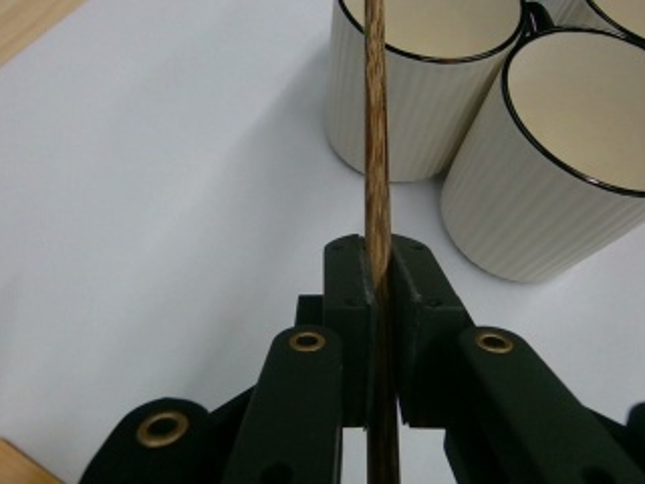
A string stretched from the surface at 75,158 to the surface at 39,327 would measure 101 mm.
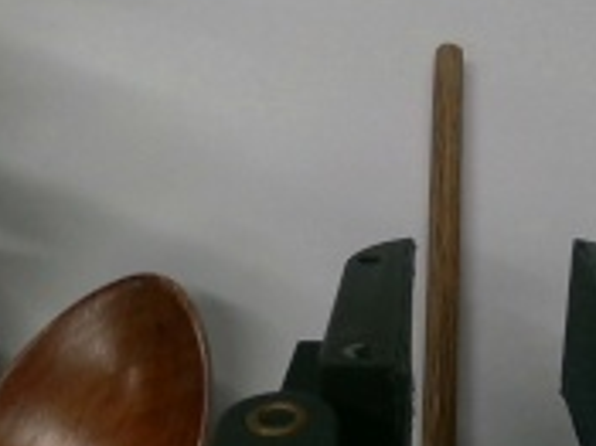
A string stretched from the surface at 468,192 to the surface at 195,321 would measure 63 mm.
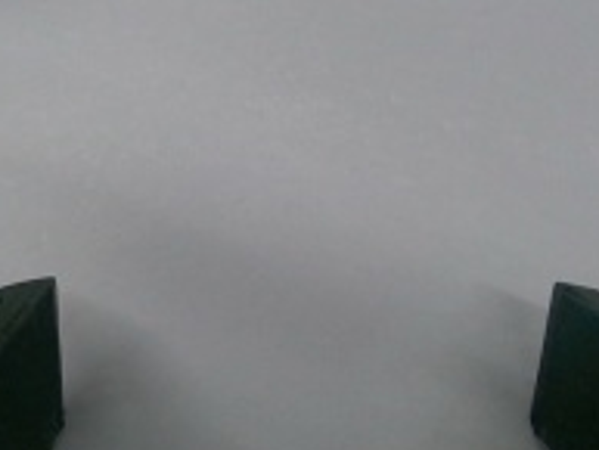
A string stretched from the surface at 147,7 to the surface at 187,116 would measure 34 mm.
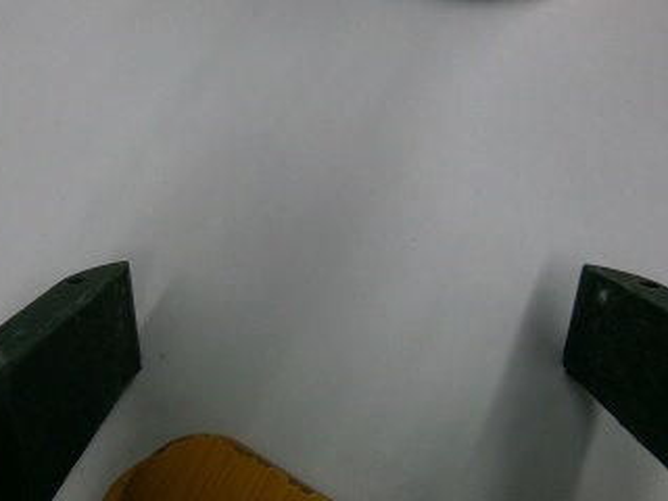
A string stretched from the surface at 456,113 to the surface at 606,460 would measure 83 mm.
